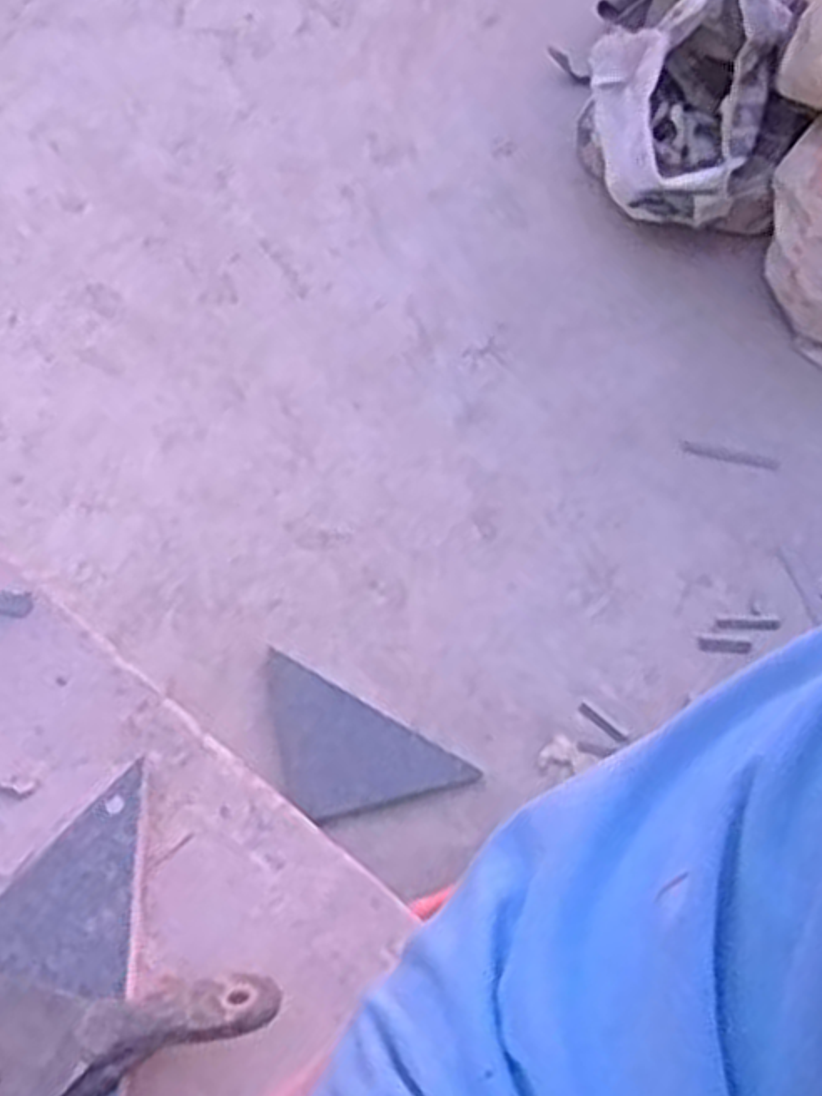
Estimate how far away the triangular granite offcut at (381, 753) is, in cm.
141.6
